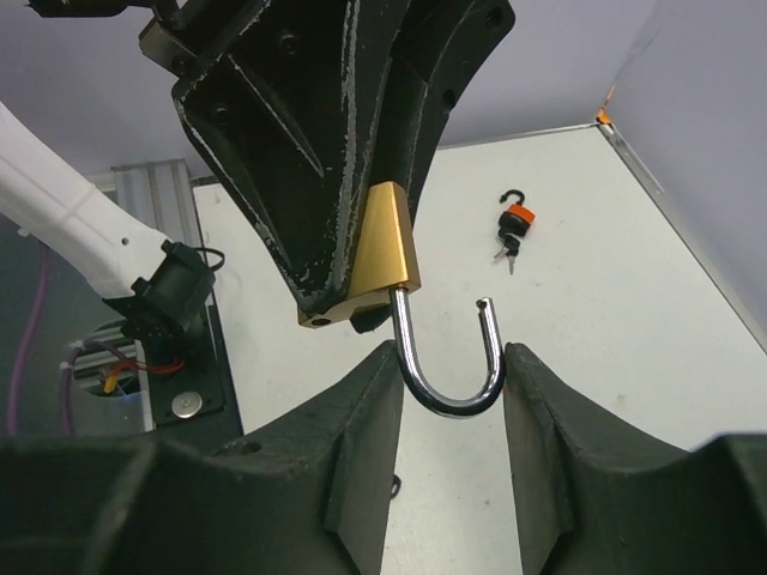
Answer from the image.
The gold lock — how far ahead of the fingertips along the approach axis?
~7 millimeters
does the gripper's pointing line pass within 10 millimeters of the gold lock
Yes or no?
No
